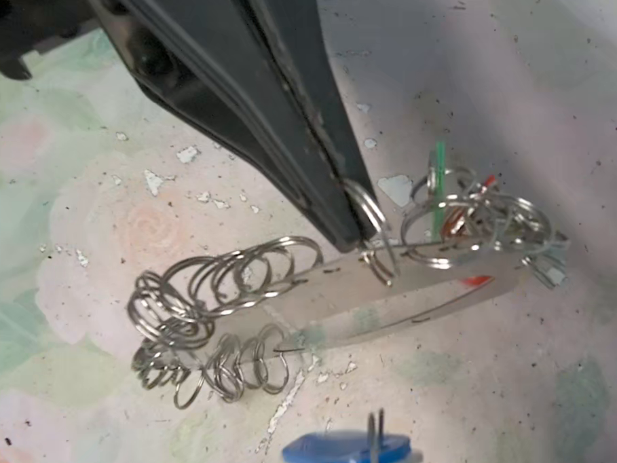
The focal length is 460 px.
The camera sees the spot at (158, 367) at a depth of 24.5 centimeters.
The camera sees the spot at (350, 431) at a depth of 23.2 centimeters.
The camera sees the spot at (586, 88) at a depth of 27.1 centimeters.
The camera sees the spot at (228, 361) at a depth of 24.0 centimeters.
